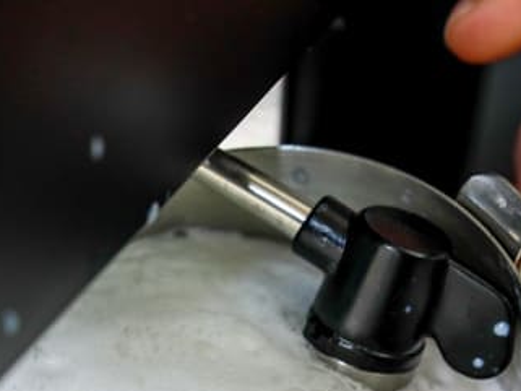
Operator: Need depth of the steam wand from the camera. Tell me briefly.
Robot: 33.4 centimetres from the camera.
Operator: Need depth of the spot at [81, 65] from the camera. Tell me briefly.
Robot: Its depth is about 29.1 centimetres.
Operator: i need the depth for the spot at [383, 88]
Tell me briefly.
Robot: It's roughly 42.2 centimetres from the lens.
